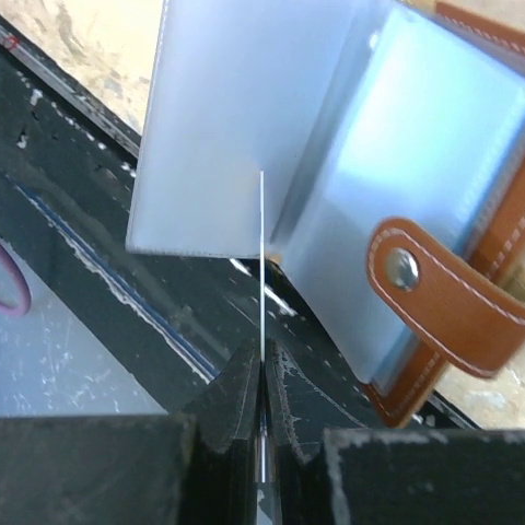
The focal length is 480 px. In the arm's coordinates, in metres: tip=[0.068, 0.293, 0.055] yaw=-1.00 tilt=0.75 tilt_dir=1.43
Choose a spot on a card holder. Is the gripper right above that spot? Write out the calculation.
Card holder: at (471, 305)
Going straight down, the gripper lands at: (334, 302)
Gap right in the picture ≈ 0.059 m
Gap up in the picture ≈ 0.035 m
Picture right, in the arm's axes = (cos(yaw), sin(yaw)) = (cos(-1.00), sin(-1.00)) = (0.540, -0.841)
Picture up, in the arm's axes = (-sin(yaw), cos(yaw)) = (0.841, 0.540)
Move = gap right × picture right + gap up × picture up = 0.059 × (0.540, -0.841) + 0.035 × (0.841, 0.540) = (0.061, -0.031) m
Target = tip + move = (0.068, 0.293) + (0.061, -0.031) = (0.129, 0.262) m
Length of the move = √(0.061² + (-0.031)²) = 0.068 m
Lined up (within 0.02 m)? 0.068 ≥ 0.02, so no
